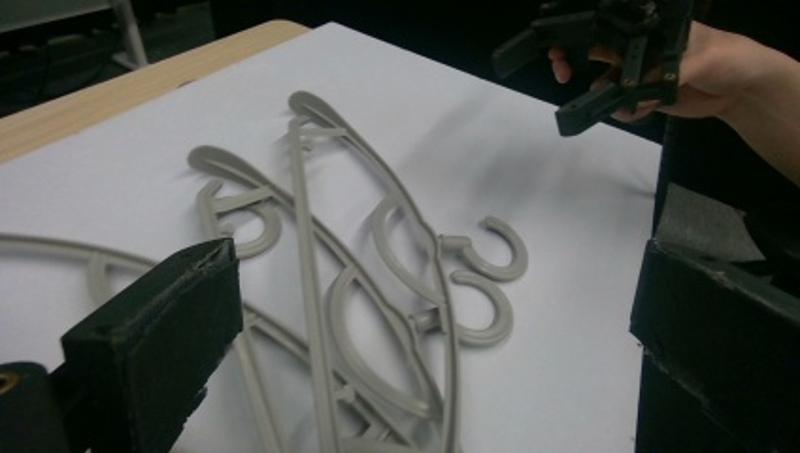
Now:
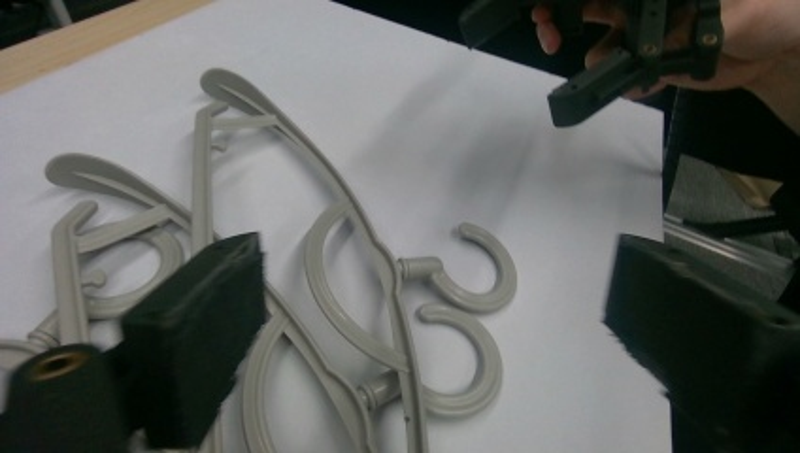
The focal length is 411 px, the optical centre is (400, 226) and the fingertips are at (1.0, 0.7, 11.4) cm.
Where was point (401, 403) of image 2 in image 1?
[440, 328]
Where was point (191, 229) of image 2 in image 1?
[293, 202]
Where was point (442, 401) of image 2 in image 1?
[469, 333]
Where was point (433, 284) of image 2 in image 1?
[463, 256]
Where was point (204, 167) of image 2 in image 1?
[299, 160]
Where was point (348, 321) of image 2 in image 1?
[403, 270]
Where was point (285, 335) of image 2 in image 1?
[356, 279]
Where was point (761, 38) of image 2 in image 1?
[721, 78]
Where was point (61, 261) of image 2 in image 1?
[205, 215]
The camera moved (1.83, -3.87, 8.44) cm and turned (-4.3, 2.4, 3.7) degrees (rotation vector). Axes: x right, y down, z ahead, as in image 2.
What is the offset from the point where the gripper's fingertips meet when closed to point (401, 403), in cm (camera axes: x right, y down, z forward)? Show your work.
In image 1: (440, 328)
Lens distortion: small
With the camera's turn undone = (440, 328) rotated by (4.3, -2.4, -3.7) degrees = (428, 293)
Parallax in y = 293 - 403 = -110 px
Pixels from centre = 293 - 226 = 67 px
Depth = (focal length * move down - pixels from centre * move ahead) / parallax = (411 * (-3.87) - 67 * 8.44) / (-110) = (-1590.57 - 565.48) / (-110) = -2156.05 / (-110) = 19.6 cm
Right of the camera = (x - centre x) * depth / focal length = (401 - 400) * 19.6 / 411 = 0.0 cm
Down from the camera = (y - centre y) * depth / focal length = (403 - 226) * 19.6 / 411 = 8.4 cm
Offset = (right, down, depth) - fingertips = (0.0, 8.4, 19.6) - (1.0, 0.7, 11.4) = (-1.0, 7.7, 8.2) cm
Would closing now pinch that exact spot? no
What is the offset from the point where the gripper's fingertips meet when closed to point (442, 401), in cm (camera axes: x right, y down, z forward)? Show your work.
In image 1: (469, 333)
Lens distortion: small
With the camera's turn undone = (469, 333) rotated by (4.3, -2.4, -3.7) degrees = (456, 296)
Parallax in y = 296 - 401 = -105 px
Pixels from centre = 296 - 226 = 70 px
Depth = (focal length * move down - pixels from centre * move ahead) / parallax = (411 * (-3.87) - 70 * 8.44) / (-105) = (-1590.57 - 590.8) / (-105) = -2181.37 / (-105) = 20.8 cm
Right of the camera = (x - centre x) * depth / focal length = (442 - 400) * 20.8 / 411 = 2.1 cm
Down from the camera = (y - centre y) * depth / focal length = (401 - 226) * 20.8 / 411 = 8.9 cm
Offset = (right, down, depth) - fingertips = (2.1, 8.9, 20.8) - (1.0, 0.7, 11.4) = (1.1, 8.2, 9.4) cm
Would closing now pinch that exact spot? no
